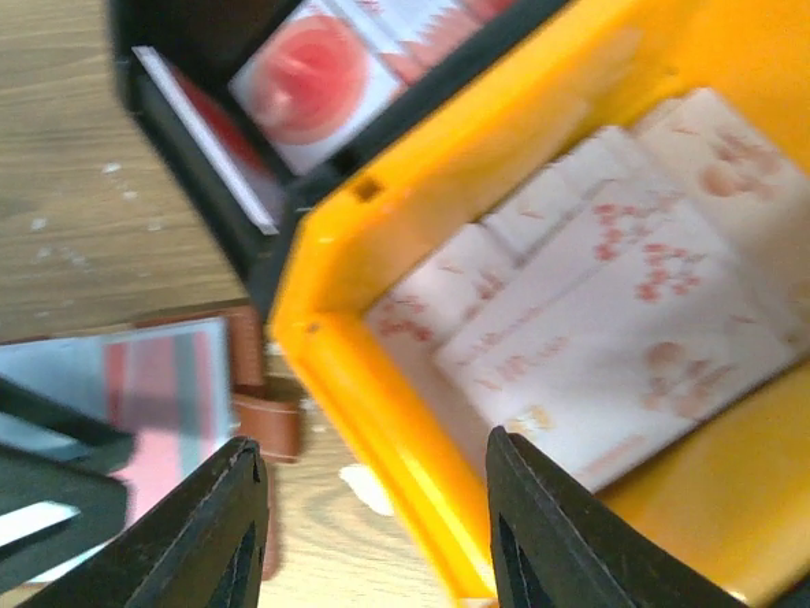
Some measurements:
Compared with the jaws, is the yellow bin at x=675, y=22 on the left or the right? right
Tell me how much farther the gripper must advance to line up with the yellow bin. 0.094 m
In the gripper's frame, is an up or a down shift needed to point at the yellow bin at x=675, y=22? up
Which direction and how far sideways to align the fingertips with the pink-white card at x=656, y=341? right 0.087 m
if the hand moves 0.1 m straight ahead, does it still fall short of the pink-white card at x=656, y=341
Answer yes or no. no
